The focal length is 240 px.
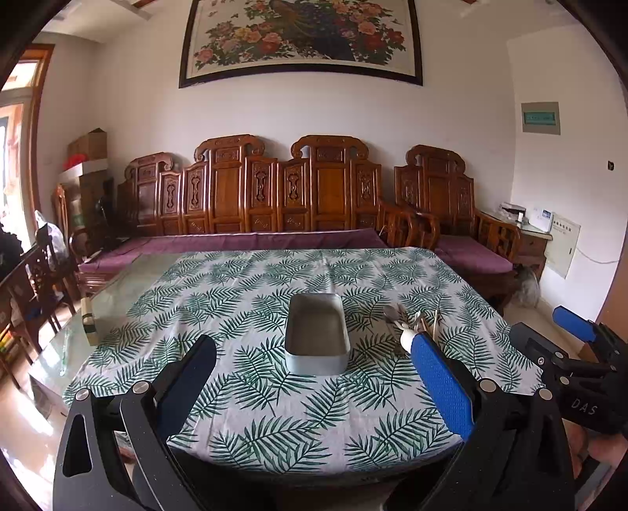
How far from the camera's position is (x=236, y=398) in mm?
363

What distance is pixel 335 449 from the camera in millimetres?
283

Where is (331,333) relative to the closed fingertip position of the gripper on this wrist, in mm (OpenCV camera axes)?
(39, 112, 398)

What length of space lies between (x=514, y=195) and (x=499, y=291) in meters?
1.146

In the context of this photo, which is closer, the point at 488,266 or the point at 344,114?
the point at 488,266

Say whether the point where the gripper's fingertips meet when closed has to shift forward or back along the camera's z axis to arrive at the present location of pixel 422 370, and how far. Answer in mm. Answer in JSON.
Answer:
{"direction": "back", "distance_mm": 29}

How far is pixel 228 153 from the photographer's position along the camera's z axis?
4.769ft

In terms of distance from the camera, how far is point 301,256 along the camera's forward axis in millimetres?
924

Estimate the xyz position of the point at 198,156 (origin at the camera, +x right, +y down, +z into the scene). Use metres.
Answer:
(-0.822, -0.788, 1.448)

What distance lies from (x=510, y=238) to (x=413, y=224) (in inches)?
32.86

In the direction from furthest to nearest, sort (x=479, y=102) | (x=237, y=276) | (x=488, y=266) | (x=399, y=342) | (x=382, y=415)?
(x=479, y=102) > (x=488, y=266) > (x=237, y=276) > (x=399, y=342) > (x=382, y=415)

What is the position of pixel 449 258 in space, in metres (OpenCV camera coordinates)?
(0.716, -0.048, 1.129)

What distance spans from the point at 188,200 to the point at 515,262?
90.34 inches

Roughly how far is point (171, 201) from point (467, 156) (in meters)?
2.310

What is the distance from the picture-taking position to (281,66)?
123.0cm

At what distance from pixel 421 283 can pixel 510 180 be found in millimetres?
1867

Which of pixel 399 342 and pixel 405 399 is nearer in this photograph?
pixel 405 399

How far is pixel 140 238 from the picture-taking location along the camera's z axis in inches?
59.00

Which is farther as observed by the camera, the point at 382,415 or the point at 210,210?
the point at 210,210

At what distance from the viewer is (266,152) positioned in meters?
1.499

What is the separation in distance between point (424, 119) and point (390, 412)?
1844 mm

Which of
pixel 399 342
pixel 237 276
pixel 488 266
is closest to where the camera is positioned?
pixel 399 342

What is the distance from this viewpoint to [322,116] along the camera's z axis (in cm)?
141.5

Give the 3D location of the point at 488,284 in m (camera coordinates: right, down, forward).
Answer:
(1.009, 0.097, 1.124)

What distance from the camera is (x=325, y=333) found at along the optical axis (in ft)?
1.731

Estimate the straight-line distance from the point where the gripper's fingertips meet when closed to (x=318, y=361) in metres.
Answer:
0.301

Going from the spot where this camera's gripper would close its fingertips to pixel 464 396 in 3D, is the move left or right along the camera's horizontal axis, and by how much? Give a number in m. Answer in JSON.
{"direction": "right", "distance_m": 0.054}
